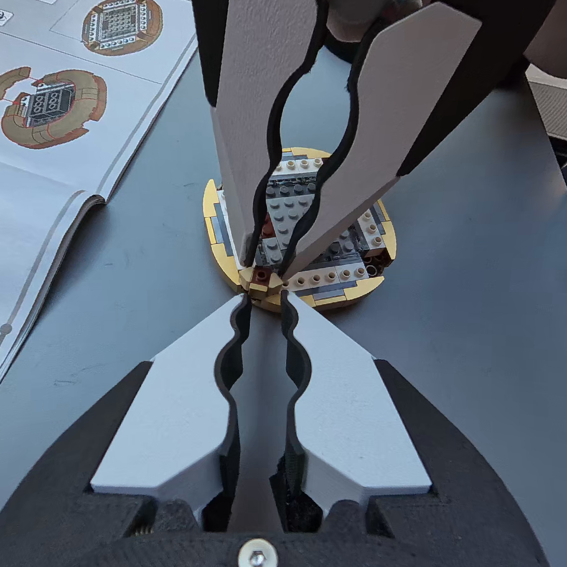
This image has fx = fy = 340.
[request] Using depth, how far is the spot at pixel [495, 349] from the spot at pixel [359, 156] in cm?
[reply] 13.9
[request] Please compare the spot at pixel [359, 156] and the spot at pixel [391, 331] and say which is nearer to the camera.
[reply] spot at pixel [359, 156]
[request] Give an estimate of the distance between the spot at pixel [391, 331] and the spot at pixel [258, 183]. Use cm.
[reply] 10.6
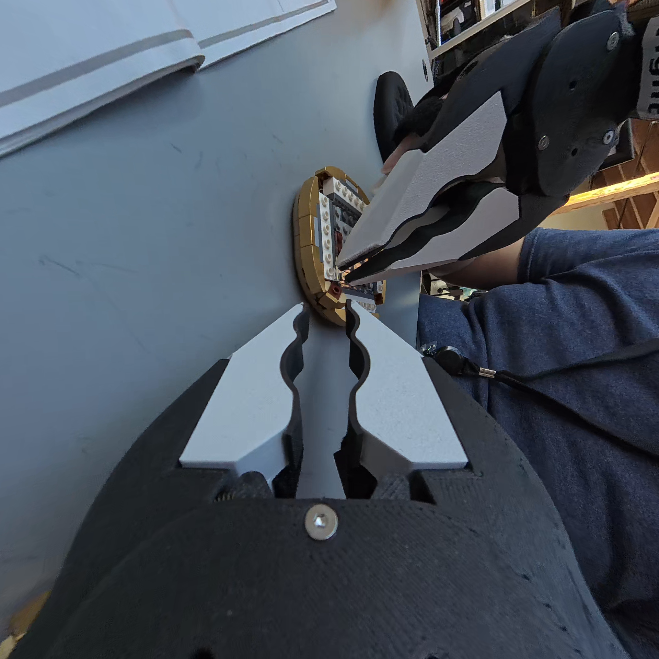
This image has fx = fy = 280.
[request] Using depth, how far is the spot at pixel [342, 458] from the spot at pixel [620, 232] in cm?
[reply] 45.1
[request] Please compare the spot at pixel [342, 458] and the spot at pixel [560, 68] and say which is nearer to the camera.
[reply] spot at pixel [560, 68]
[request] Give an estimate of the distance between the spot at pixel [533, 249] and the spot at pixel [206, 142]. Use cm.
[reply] 43.3
